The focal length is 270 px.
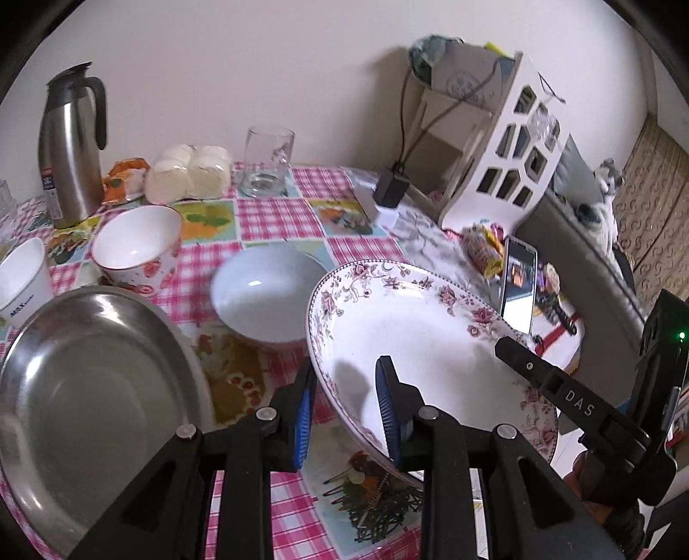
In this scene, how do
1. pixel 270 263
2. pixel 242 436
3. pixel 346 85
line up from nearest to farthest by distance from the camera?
pixel 242 436 → pixel 270 263 → pixel 346 85

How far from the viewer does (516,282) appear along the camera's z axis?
0.371m

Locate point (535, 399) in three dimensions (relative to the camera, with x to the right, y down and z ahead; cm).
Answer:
(13.5, 7.2, 13.9)

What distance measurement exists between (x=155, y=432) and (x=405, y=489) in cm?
20.8

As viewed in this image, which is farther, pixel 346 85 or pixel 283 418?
pixel 346 85

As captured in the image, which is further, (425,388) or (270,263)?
(270,263)

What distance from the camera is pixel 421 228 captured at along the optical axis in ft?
1.631

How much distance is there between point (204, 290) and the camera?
261 millimetres

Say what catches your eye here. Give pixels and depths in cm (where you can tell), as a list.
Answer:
- flowered white bowl (138, 241): 24.8 cm
- glass mug (267, 160)
- checked tablecloth (276, 216): 38.1 cm
- charger (390, 188): 41.1 cm
- steel thermos (69, 147)
- plain white bowl (267, 297): 25.7 cm

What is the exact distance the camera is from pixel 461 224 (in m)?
0.553

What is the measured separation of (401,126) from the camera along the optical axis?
0.599m

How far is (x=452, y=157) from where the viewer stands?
0.728 metres

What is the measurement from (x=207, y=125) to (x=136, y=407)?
1.756ft

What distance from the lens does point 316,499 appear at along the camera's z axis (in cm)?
16.0

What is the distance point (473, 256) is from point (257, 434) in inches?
20.89

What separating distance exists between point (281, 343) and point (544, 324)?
54.1cm

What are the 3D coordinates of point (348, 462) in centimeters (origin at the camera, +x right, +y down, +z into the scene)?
(0.4, 13.8, 18.8)

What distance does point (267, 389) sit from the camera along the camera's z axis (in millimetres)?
215
